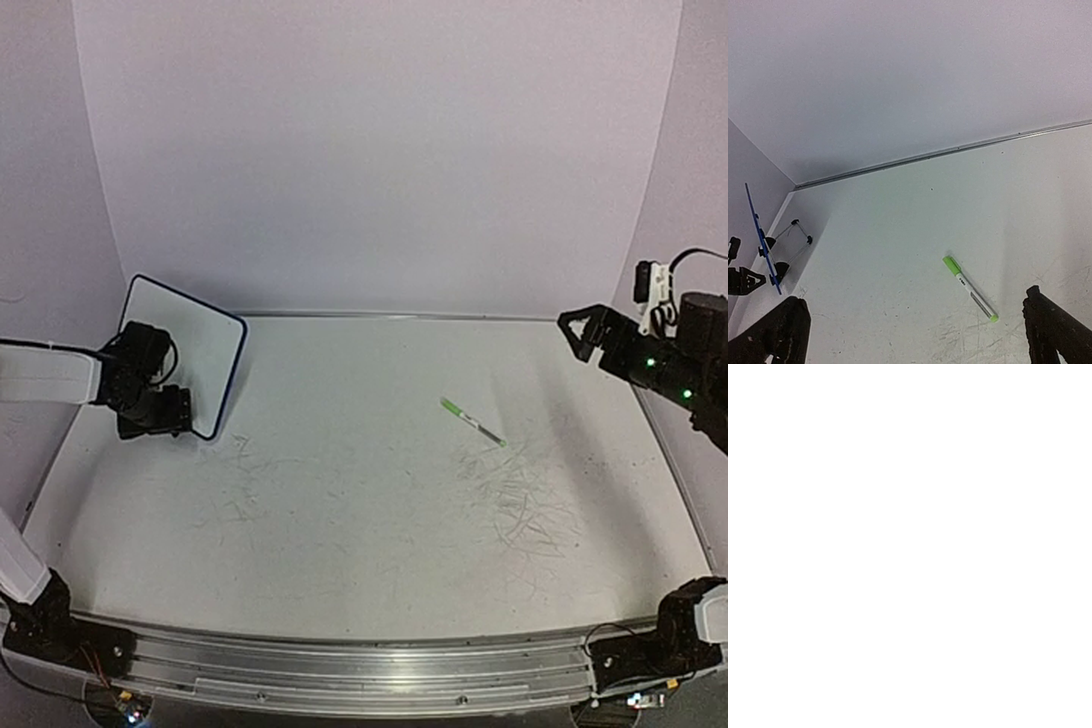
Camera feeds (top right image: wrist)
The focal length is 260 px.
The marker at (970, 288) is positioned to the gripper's right.
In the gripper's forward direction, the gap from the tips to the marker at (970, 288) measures 7.9 in.
